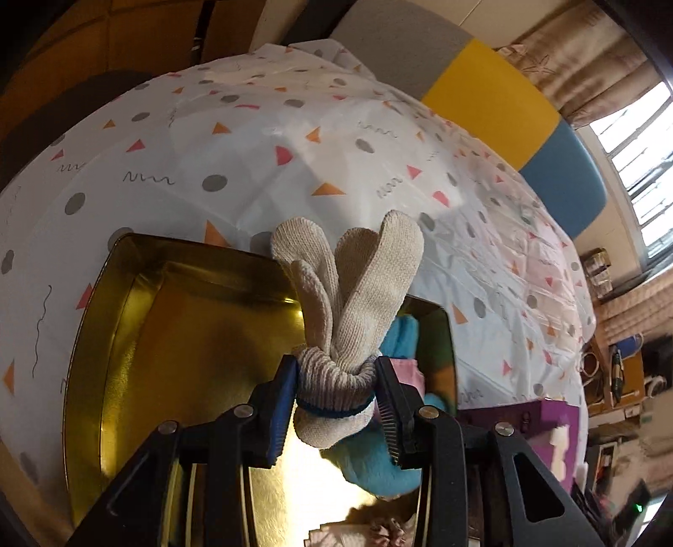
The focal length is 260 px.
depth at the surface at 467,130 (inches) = 23
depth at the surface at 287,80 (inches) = 15
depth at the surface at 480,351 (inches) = 12
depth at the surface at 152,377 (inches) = 6
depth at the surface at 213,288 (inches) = 8
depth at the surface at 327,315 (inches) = 4
